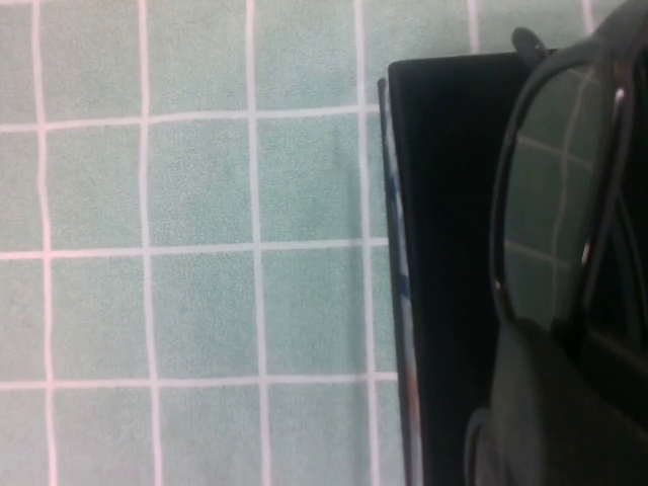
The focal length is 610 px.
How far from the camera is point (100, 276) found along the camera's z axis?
0.725 feet

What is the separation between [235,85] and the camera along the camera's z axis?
22.0cm

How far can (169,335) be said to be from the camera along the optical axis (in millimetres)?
218

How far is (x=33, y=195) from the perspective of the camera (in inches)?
8.81

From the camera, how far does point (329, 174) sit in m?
0.22

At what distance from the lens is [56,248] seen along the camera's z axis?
0.731ft

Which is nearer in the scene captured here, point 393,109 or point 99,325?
point 393,109

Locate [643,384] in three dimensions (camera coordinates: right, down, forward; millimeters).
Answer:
(41, 17, 77)

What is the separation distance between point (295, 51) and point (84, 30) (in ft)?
0.26

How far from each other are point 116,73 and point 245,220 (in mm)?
72

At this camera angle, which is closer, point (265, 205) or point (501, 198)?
point (501, 198)

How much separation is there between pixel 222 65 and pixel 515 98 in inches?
4.08

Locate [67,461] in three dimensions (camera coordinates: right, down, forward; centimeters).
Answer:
(-8.9, 7.6, 22.1)

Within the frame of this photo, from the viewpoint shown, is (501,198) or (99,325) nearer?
(501,198)

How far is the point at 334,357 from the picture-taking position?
0.701ft

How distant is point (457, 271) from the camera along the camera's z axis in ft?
0.58

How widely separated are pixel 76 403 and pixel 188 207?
82mm

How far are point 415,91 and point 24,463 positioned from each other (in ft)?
0.62

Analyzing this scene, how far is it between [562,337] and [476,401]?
0.269 ft

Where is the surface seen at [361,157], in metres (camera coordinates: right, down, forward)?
(0.017, -0.033, 0.215)

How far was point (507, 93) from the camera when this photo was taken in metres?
0.18
